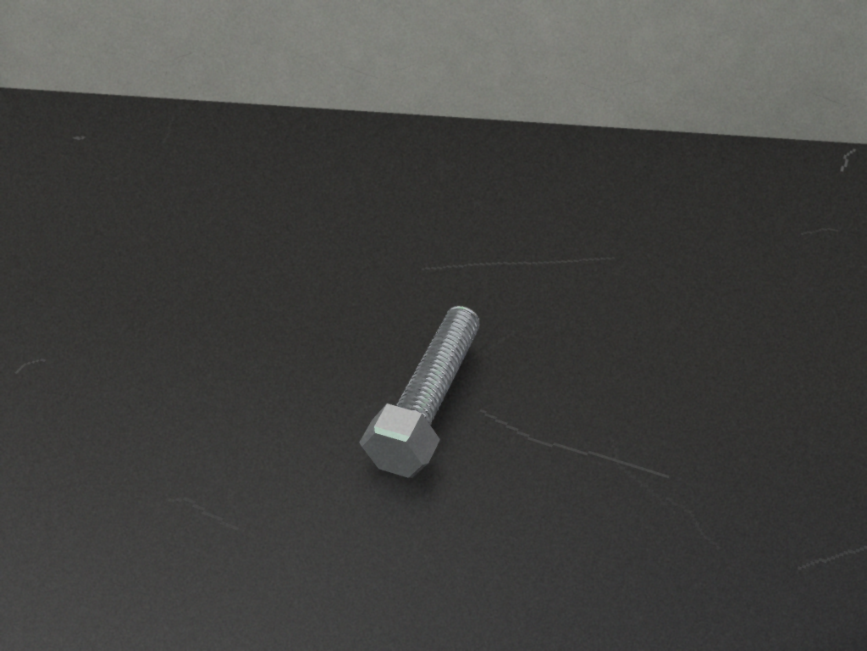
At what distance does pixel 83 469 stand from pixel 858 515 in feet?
0.489

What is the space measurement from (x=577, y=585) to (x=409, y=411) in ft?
0.145

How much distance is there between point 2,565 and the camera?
175 mm

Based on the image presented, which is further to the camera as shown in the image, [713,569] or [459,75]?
[459,75]

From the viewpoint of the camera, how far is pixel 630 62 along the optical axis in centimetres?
26.1

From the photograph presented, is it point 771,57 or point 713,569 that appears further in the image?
point 771,57

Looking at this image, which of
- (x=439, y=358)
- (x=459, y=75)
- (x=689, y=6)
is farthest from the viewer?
(x=459, y=75)

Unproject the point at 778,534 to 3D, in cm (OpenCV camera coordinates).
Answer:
(6.3, 3.8, 17.6)

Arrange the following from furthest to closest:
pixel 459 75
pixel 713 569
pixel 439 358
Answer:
pixel 459 75 > pixel 439 358 > pixel 713 569

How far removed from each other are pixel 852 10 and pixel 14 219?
0.221m

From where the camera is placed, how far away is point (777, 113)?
0.265m

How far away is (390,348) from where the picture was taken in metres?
0.213

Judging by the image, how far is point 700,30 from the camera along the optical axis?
25.2 centimetres

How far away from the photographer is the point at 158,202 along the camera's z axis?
25.5 centimetres

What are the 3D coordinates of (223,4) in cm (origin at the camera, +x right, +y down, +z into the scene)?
(-5.8, -8.9, 26.9)

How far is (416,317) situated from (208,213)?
0.224 feet

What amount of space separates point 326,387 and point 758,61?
0.479ft

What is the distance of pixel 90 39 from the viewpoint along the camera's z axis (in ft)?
0.929

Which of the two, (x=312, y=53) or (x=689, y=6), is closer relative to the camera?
(x=689, y=6)

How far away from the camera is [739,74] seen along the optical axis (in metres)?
0.259

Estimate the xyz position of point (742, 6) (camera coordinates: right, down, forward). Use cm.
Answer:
(7.9, -8.1, 24.6)

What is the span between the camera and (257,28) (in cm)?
27.2
